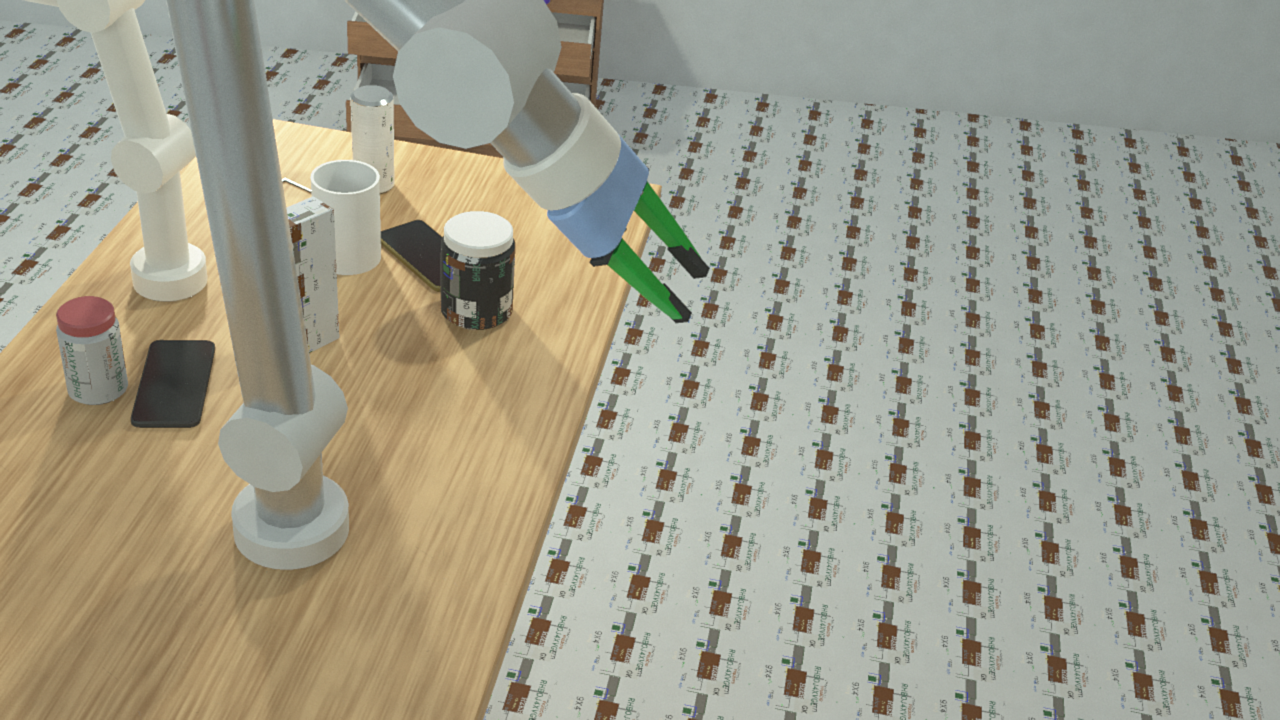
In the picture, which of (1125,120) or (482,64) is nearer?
(482,64)

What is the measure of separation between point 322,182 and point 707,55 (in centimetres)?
262.2

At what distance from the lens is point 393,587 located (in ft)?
4.509

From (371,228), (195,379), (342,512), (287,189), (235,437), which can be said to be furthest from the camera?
(287,189)

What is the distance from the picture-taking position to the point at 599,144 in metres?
1.000

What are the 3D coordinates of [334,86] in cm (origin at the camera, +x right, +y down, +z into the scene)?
(-84.7, -75.8, 410.4)

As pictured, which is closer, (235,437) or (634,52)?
(235,437)

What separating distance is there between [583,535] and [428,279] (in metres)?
1.103

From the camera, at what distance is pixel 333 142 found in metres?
2.020

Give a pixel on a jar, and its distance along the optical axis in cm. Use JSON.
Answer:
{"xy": [91, 350], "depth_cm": 149.4}

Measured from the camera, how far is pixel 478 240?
64.79 inches

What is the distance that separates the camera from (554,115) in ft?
3.212

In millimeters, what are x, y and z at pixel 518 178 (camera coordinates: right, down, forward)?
(-83, -123, 1006)

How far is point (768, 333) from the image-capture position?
3.345 meters

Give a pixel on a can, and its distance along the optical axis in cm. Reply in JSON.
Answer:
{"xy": [374, 131], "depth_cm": 186.2}

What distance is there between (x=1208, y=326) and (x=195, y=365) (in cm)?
266.5

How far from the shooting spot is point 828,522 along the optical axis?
112.61 inches

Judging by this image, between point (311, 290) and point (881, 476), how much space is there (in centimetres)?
165.0

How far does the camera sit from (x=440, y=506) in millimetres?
1467
